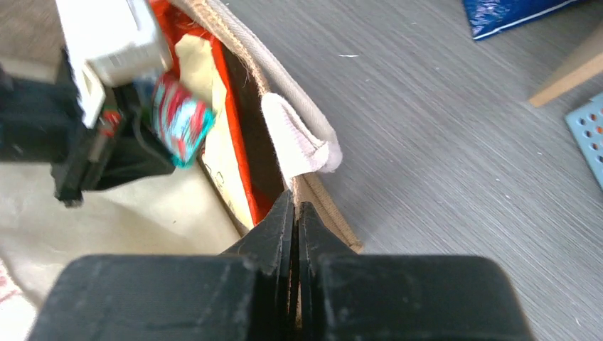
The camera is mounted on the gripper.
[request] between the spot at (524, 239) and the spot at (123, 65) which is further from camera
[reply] spot at (524, 239)
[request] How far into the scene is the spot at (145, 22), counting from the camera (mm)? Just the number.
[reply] 168
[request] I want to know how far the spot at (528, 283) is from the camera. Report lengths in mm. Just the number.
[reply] 335
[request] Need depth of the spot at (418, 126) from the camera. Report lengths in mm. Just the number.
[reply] 377
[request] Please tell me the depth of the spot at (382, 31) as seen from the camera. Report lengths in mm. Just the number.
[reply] 402
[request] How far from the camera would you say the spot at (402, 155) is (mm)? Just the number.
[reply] 373
